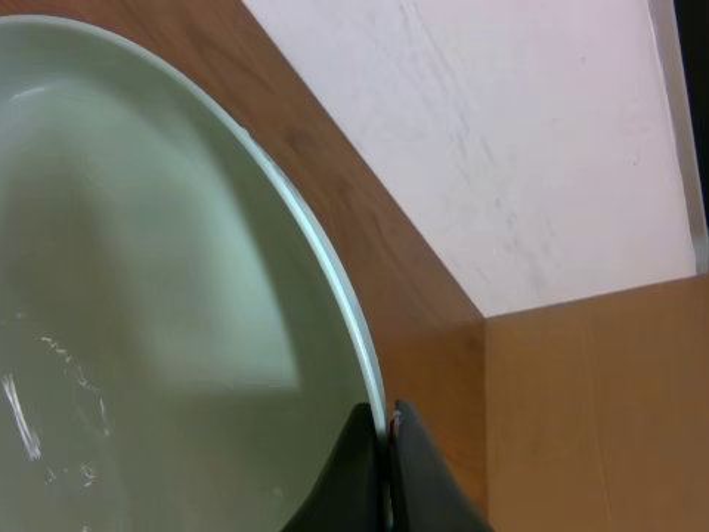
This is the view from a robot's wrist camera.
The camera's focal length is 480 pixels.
The photo places the point at (359, 463) at a depth of 6.9 cm.
The distance between the lens and the point at (492, 235) is 74.5 cm.
The direct distance between the point at (234, 21) and the point at (647, 483) works out to 74.9 cm.
Measured in 3D, the distance from the point at (359, 463) to the point at (702, 384) is 76.1 cm.
The z-distance from the camera to the point at (463, 299) is 85.8 cm.
Checking the point at (689, 186) against the point at (234, 21), the one with less depth is the point at (234, 21).
The estimated depth of the point at (702, 384) from the camera is 64.2 cm.
